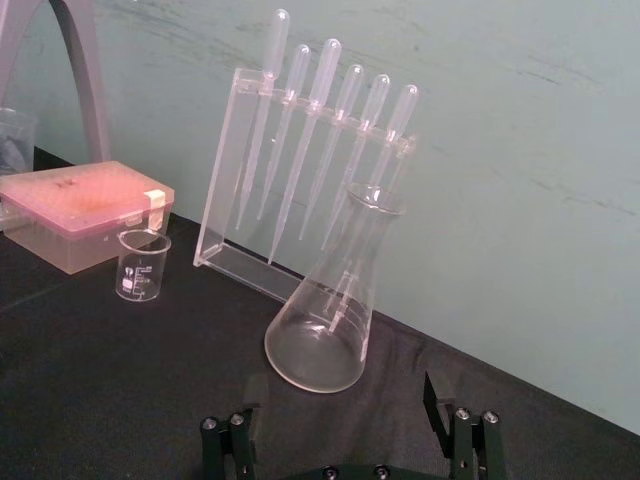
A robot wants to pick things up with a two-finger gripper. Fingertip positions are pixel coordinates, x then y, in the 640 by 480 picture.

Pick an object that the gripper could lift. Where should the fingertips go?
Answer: [[100, 267], [178, 274]]

